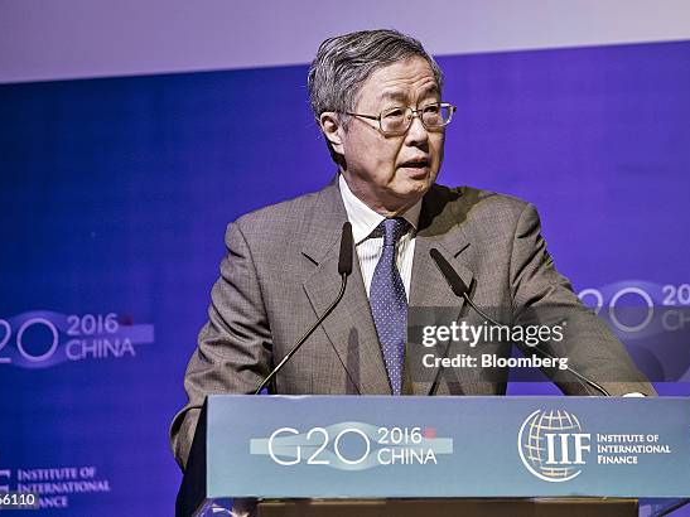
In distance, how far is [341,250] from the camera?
4.78m

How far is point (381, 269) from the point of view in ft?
18.1

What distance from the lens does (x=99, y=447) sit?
7.98 meters

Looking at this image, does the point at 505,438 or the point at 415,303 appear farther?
the point at 415,303

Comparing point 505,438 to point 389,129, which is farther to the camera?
point 389,129

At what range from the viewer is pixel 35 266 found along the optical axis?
820 cm

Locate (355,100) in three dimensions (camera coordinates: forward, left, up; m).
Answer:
(5.68, -0.02, 0.37)

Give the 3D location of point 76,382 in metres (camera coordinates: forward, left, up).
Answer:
(8.05, 0.88, -0.41)

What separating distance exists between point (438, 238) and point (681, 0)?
2270mm

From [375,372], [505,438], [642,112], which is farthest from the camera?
[642,112]

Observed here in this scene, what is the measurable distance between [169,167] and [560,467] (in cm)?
451

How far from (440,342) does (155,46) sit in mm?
3138

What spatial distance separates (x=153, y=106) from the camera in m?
8.17

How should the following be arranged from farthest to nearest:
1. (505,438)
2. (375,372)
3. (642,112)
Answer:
1. (642,112)
2. (375,372)
3. (505,438)

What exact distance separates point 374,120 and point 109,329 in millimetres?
2611

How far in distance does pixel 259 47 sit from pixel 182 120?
36 cm

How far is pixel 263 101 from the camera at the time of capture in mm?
8109

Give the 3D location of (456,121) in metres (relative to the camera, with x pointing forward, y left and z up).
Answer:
(7.79, -0.35, 0.43)

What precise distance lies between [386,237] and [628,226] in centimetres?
216

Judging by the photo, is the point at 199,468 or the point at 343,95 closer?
the point at 199,468

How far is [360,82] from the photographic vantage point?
5.65 meters

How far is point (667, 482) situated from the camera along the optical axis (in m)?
3.80

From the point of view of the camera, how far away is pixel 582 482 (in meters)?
3.76
